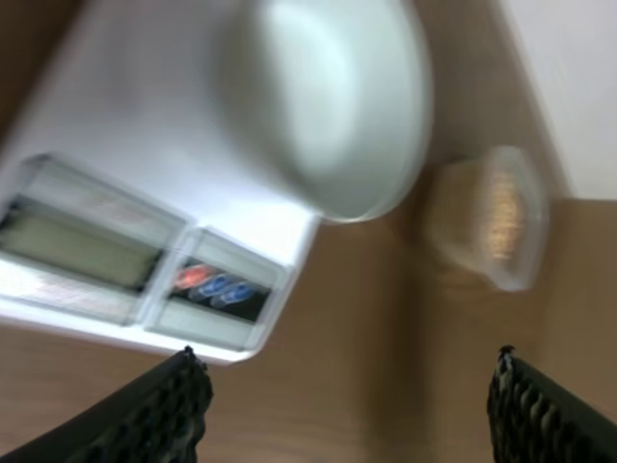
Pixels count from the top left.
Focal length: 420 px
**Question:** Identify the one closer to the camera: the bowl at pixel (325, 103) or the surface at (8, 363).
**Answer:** the surface at (8, 363)

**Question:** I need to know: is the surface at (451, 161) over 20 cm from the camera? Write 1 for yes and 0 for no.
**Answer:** 1

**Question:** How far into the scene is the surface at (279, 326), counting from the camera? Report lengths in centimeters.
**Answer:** 29.2 cm

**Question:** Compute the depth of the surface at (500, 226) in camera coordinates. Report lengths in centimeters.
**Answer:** 42.8 cm

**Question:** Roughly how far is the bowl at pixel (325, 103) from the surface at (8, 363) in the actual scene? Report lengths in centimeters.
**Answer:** 19.4 cm

